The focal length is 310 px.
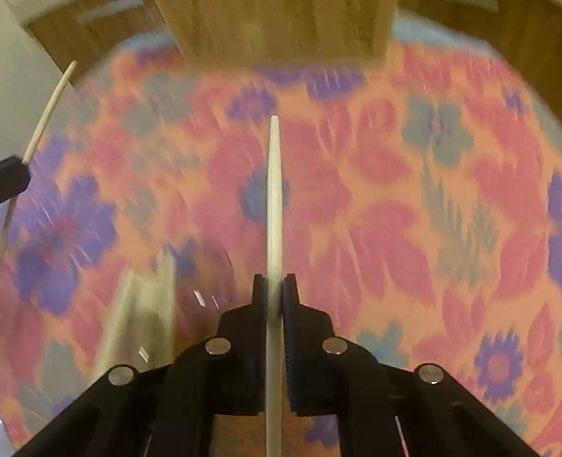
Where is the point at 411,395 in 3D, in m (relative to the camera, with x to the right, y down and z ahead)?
(0.034, 0.044, 0.067)

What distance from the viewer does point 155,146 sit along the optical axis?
0.724ft

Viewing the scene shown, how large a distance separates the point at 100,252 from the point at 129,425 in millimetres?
171

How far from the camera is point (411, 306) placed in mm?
161

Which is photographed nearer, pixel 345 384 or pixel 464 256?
pixel 345 384

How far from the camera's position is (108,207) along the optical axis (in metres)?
0.21

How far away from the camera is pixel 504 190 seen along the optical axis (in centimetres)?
17.7

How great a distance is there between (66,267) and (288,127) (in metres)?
0.20

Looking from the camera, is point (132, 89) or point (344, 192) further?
point (132, 89)

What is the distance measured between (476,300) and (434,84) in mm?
171

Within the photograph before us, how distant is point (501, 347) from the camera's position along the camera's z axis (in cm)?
14.4

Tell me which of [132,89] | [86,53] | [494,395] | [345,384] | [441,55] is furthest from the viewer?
[86,53]

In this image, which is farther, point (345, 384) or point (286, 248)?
point (286, 248)

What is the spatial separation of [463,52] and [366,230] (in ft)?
0.71

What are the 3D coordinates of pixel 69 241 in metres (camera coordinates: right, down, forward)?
(-0.164, 0.013, 0.201)

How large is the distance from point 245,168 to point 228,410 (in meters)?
0.16

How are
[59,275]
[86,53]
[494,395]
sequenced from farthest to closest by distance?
[86,53] > [59,275] > [494,395]

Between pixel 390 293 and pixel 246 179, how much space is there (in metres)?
0.12

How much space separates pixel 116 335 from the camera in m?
0.17

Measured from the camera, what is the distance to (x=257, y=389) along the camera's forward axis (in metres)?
0.07

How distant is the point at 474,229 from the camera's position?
0.17 m

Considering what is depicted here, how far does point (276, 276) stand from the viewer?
132mm

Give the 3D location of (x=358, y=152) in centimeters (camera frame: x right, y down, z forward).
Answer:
(5.2, -5.1, 19.9)
